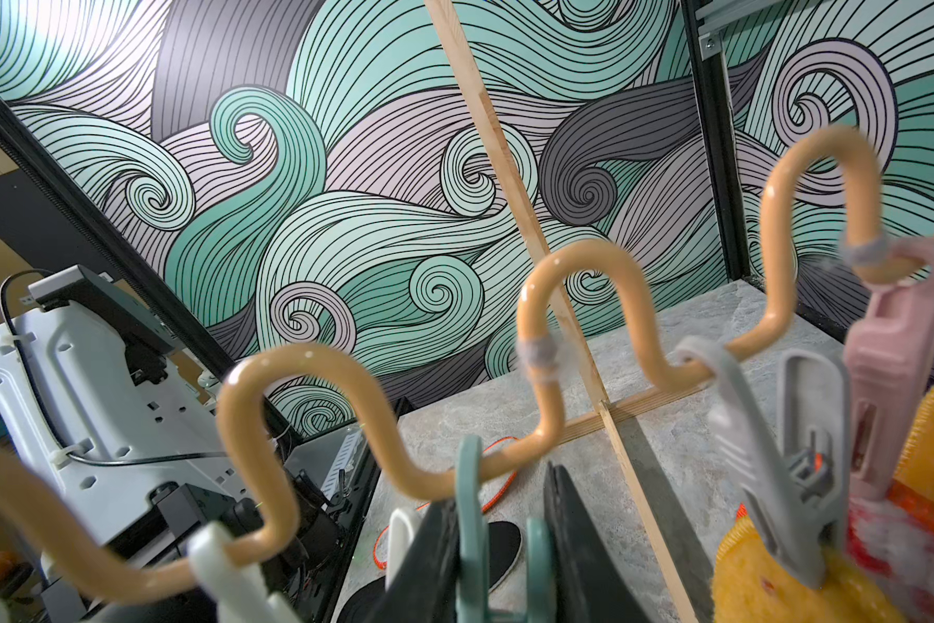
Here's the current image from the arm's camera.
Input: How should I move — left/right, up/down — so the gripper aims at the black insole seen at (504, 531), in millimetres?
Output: right by 2, then down by 344
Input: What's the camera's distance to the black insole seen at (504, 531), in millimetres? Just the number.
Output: 443
